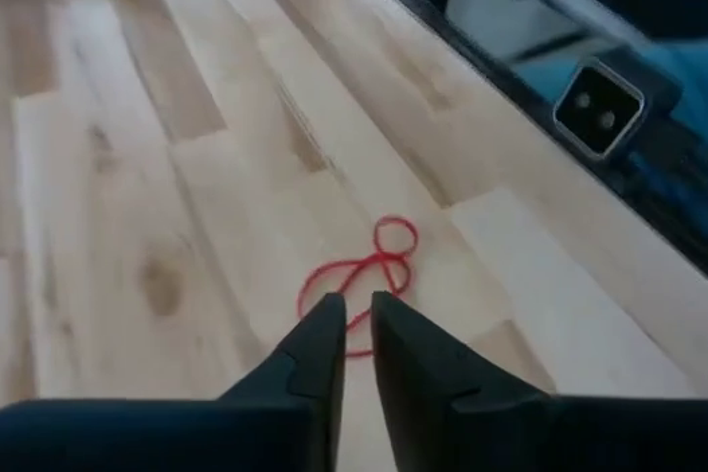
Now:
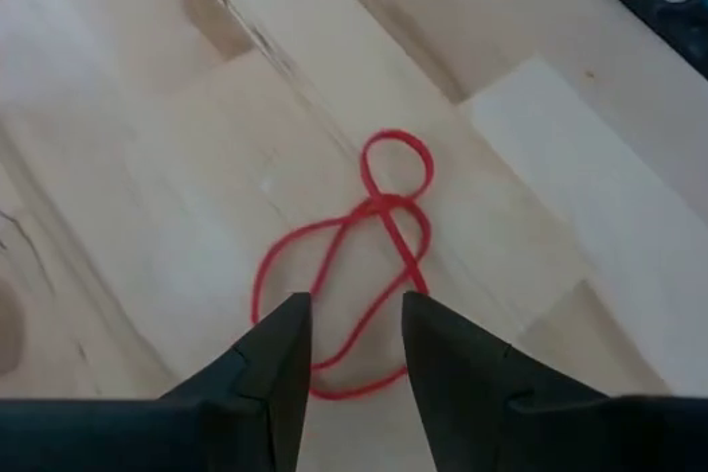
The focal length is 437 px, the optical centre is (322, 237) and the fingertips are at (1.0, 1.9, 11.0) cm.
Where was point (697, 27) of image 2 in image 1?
[622, 176]
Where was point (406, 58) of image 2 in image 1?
[416, 180]
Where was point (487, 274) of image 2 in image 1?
[443, 305]
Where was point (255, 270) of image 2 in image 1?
[304, 283]
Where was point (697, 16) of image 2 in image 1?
[623, 169]
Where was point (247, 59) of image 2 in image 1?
[322, 173]
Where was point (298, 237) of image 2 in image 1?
[332, 269]
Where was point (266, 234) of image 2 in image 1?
[314, 265]
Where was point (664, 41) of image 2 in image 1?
[603, 182]
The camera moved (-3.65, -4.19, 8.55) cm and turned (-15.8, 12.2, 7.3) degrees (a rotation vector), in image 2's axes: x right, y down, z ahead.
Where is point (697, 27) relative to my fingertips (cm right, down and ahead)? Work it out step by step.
Same point in image 1: (622, 176)
Lens distortion: small
Corrected for the turn = (622, 176) rotated by (15.8, -12.2, -7.3) degrees = (503, 27)
Shift in x = 503 - 697 = -194 px
Pixels from centre = 503 - 322 = 181 px
Depth = (focal length * move right - pixels from centre * move ahead) / shift = (437 * (-3.65) - 181 * 8.55) / (-194) = (-1595.05 - 1547.55) / (-194) = -3142.6 / (-194) = 16.2 cm
Right of the camera ≈ 14.1 cm
Down from the camera ≈ -7.9 cm
From the fingertips = (right, down, depth) - fingertips = (14.1, -7.9, 16.2) - (1.0, 1.9, 11.0) = (13.1, -9.8, 5.2) cm
Is that point where the fingertips would close? no
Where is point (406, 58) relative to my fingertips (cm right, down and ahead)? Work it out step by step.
Same point in image 1: (416, 180)
Lens distortion: small
Corrected for the turn = (416, 180) rotated by (15.8, -12.2, -7.3) degrees = (308, 46)
Shift in x = 308 - 406 = -98 px
Pixels from centre = 308 - 322 = -14 px
Depth = (focal length * move right - pixels from centre * move ahead) / shift = (437 * (-3.65) - (-14) * 8.55) / (-98) = (-1595.05 - (-119.7)) / (-98) = -1475.35 / (-98) = 15.1 cm
Right of the camera = (x - centre x) * depth / focal length = (406 - 322) * 15.1 / 437 = 2.9 cm
Down from the camera = (y - centre y) * depth / focal length = (58 - 237) * 15.1 / 437 = -6.2 cm
From the fingertips = (right, down, depth) - fingertips = (2.9, -6.2, 15.1) - (1.0, 1.9, 11.0) = (1.9, -8.1, 4.1) cm
Is that point where the fingertips would close? no
